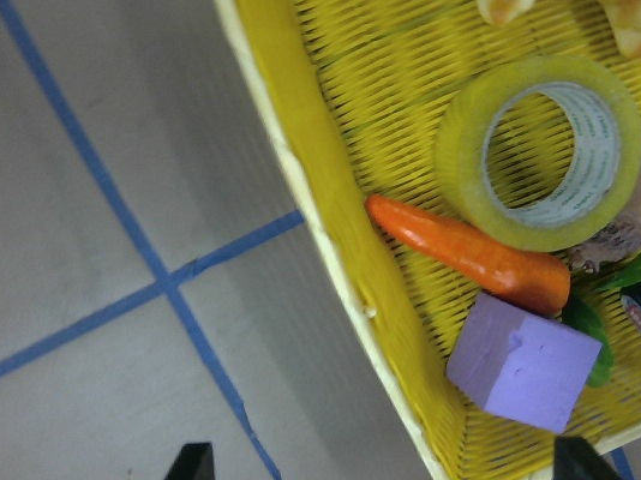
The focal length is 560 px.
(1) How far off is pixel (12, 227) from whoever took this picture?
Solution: 359 millimeters.
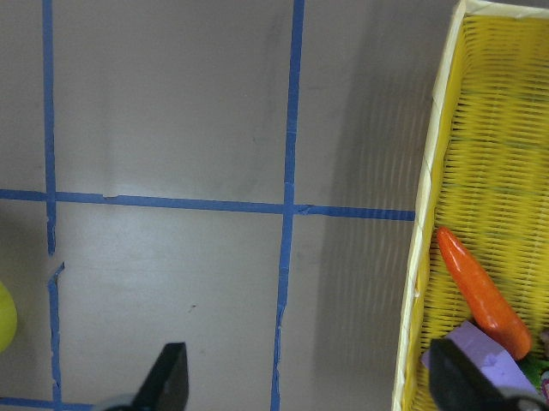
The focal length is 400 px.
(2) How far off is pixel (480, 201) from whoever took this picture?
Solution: 383 millimeters.
